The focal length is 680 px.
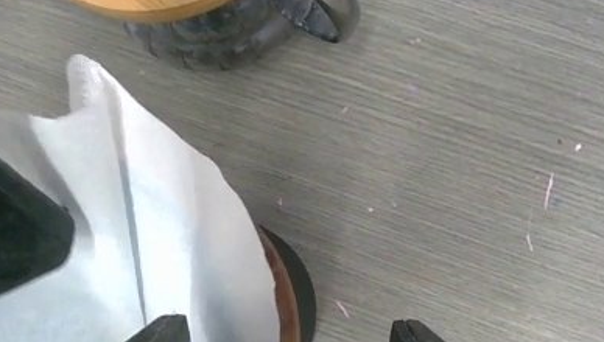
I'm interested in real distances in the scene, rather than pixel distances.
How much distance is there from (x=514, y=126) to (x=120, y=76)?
0.200 m

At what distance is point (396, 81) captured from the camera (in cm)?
34.0

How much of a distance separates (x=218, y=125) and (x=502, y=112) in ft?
0.459

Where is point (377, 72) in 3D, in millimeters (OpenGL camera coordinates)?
(37, 48, -342)

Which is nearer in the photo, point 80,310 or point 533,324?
point 80,310

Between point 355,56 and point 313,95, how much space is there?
0.028 m

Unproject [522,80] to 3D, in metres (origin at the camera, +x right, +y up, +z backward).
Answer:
(0.107, 0.043, -0.334)

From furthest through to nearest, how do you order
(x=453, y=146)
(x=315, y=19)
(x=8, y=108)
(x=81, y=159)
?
(x=8, y=108), (x=453, y=146), (x=315, y=19), (x=81, y=159)

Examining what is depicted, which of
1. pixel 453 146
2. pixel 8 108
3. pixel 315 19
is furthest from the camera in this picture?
pixel 8 108

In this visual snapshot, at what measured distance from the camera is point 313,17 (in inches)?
12.12

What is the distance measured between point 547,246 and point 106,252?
23.9 cm

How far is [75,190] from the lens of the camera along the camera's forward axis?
137mm

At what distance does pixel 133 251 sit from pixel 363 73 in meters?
0.220

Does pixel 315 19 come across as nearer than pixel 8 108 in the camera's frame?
Yes

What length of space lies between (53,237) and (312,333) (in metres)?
0.207

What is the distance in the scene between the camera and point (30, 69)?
1.188 feet

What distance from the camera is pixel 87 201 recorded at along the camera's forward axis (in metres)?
0.136

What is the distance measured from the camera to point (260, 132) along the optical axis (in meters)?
0.344

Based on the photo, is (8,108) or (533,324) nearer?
(533,324)

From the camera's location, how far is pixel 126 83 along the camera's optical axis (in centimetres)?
35.5

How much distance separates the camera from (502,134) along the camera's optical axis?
0.331 metres

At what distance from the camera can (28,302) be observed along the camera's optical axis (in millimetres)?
143

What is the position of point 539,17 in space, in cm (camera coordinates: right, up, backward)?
(11.5, 7.3, -33.8)
